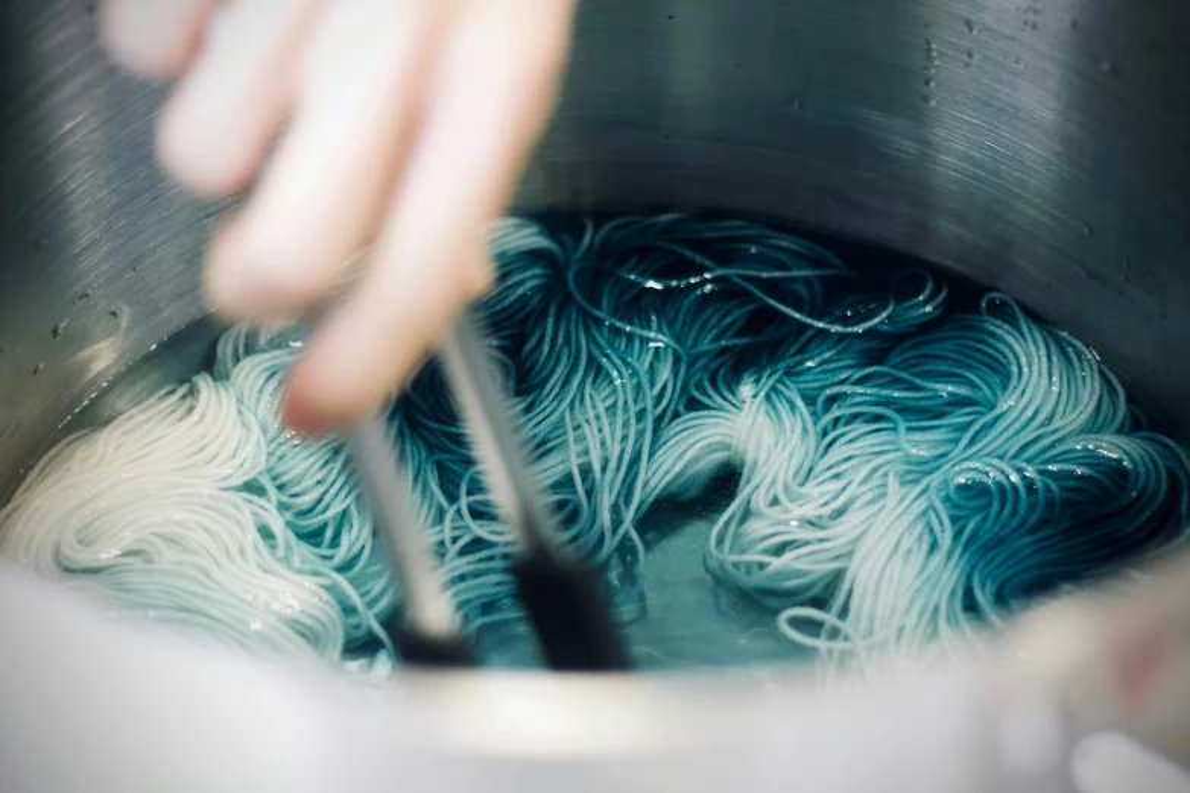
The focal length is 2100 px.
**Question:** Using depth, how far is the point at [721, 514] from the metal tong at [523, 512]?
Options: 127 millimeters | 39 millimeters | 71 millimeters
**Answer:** 71 millimeters

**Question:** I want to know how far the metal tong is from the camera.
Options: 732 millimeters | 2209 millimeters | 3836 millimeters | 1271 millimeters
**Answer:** 732 millimeters

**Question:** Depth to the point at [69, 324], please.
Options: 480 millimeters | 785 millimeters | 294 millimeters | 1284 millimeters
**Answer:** 785 millimeters

